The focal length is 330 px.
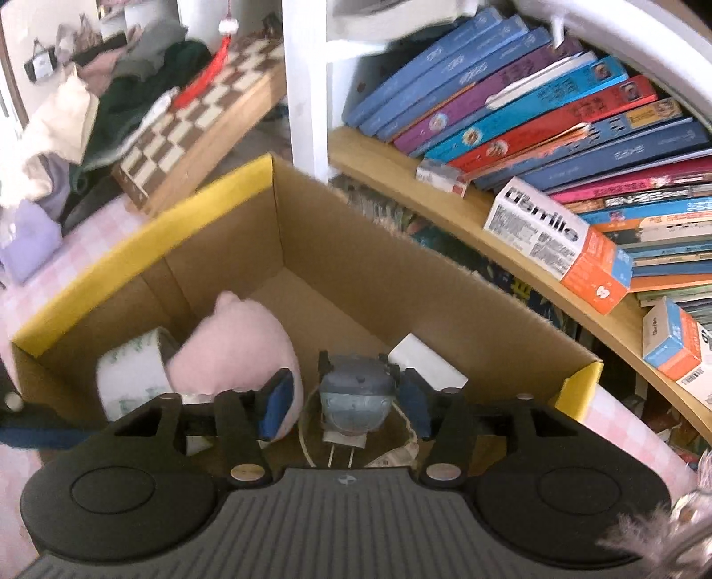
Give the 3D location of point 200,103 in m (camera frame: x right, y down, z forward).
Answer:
(-0.174, -0.232, 0.326)

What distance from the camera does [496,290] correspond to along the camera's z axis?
0.148 metres

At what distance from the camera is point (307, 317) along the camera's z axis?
275 millimetres

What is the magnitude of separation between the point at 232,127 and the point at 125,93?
224mm

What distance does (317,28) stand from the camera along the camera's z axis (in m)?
0.228

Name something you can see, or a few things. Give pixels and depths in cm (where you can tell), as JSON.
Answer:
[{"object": "small white carton", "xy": [423, 361]}, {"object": "grey-blue two-pronged plug", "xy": [356, 382], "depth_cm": 16.0}, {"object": "chessboard", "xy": [195, 120], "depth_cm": 31.5}, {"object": "pink plush toy", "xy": [235, 343], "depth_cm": 16.2}]

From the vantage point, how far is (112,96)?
12.97 inches

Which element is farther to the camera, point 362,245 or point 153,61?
point 153,61

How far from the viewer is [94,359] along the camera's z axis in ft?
0.574

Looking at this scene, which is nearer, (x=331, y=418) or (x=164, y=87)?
(x=331, y=418)

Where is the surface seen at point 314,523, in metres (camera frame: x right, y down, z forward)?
(-0.005, 0.037, 0.045)

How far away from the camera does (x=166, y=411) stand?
76mm

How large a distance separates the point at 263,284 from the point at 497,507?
269 mm

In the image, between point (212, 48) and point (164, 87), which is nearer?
point (164, 87)

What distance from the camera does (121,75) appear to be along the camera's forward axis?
32.8 centimetres

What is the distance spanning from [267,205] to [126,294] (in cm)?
11.9

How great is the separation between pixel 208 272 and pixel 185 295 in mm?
24

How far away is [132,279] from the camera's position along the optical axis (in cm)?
17.6
